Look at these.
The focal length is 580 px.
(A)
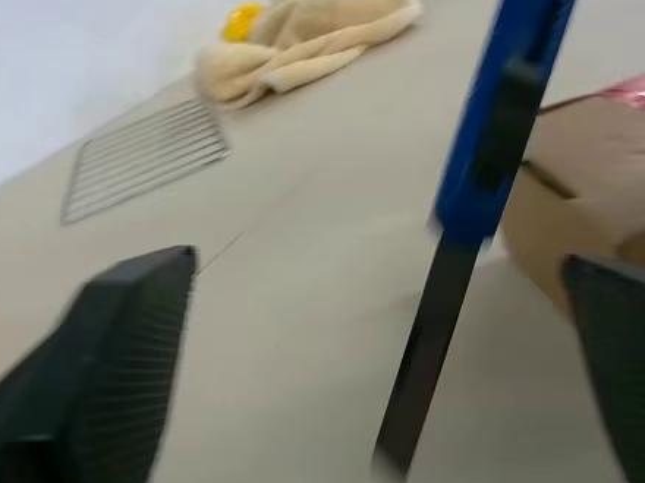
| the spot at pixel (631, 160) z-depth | 19 centimeters |
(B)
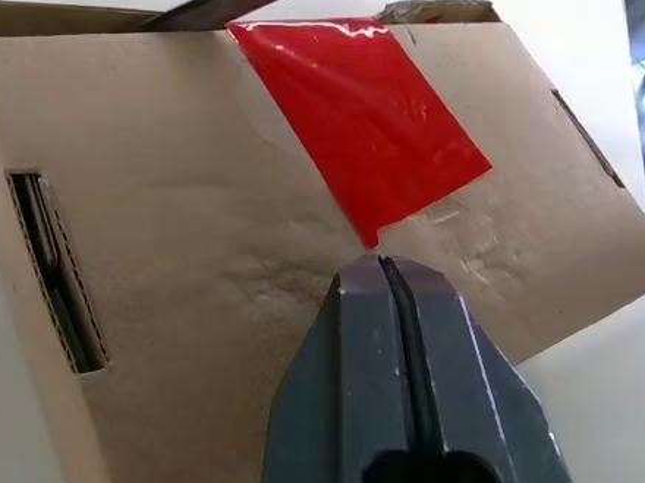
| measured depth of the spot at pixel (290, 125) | 12 centimeters |
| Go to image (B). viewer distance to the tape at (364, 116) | 13 centimeters |
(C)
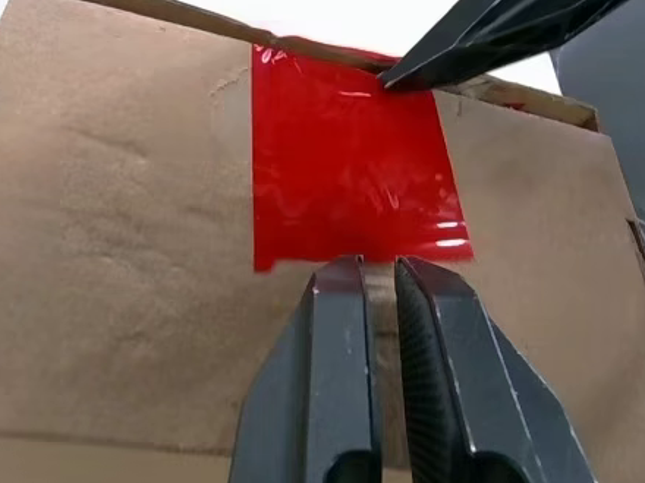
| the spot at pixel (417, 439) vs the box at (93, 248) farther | the box at (93, 248) |
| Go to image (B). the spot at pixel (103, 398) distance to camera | 8 centimeters |
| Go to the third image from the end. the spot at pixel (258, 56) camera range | 61 centimeters |
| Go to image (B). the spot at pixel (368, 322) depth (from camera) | 8 centimeters |
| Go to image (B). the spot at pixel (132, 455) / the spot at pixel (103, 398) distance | 1 centimeter |
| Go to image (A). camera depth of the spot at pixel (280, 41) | 66 centimeters |
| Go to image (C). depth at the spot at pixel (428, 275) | 9 centimeters |
